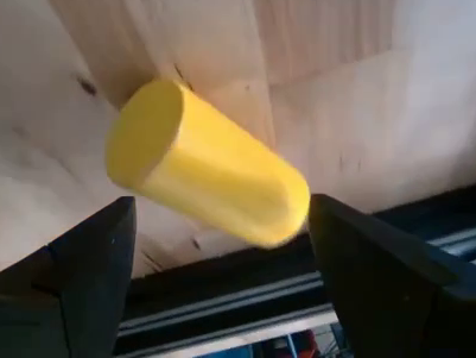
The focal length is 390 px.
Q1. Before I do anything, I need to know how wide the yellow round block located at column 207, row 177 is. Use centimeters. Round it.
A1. Best guess: 3 centimeters.

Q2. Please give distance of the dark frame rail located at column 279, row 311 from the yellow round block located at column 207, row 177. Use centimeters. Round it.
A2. I'd say 13 centimeters.

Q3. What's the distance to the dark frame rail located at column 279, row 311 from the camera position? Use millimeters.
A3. Roughly 192 millimeters from the viewpoint.

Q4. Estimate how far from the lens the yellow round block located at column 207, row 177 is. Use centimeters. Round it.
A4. 10 centimeters from the camera.

